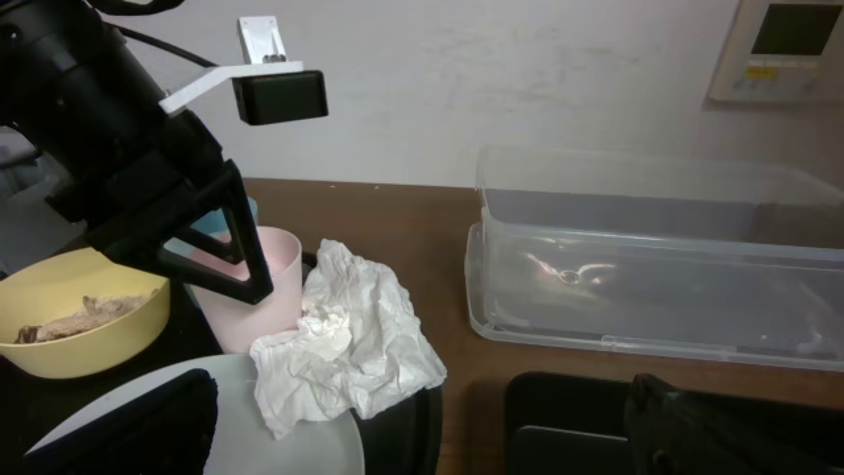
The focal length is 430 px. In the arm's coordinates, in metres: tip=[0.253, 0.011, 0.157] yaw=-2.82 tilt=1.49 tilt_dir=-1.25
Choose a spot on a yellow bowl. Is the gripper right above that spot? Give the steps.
Yellow bowl: at (42, 290)
Going straight down, the gripper lands: below the image
Offset right in the image ~ -0.297 m
Offset up in the image ~ 0.206 m
Image right, in the arm's axes = (cos(yaw), sin(yaw)) = (cos(-2.82), sin(-2.82)) = (-0.949, -0.316)
Image up, in the arm's axes = (-sin(yaw), cos(yaw)) = (0.316, -0.949)
Move = offset right * image right + offset up * image up = -0.297 * (-0.949, -0.316) + 0.206 * (0.316, -0.949) = (0.347, -0.102) m
Target = tip + move = (0.253, 0.011) + (0.347, -0.102) = (0.600, -0.091) m
Distance to move = sqrt(0.347**2 + (-0.102)**2) = 0.362 m
Lined up (within 0.02 m)? 0.362 >= 0.02, so no
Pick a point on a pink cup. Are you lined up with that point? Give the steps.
Pink cup: at (241, 322)
Going straight down, the gripper lands: below the image
Offset right in the image ~ -0.113 m
Offset up in the image ~ 0.148 m
Image right, in the arm's axes = (cos(yaw), sin(yaw)) = (cos(-2.82), sin(-2.82)) = (-0.949, -0.316)
Image up, in the arm's axes = (-sin(yaw), cos(yaw)) = (0.316, -0.949)
Move = offset right * image right + offset up * image up = -0.113 * (-0.949, -0.316) + 0.148 * (0.316, -0.949) = (0.154, -0.105) m
Target = tip + move = (0.253, 0.011) + (0.154, -0.105) = (0.407, -0.094) m
Distance to move = sqrt(0.154**2 + (-0.105)**2) = 0.186 m
Lined up (within 0.02 m)? 0.186 >= 0.02, so no
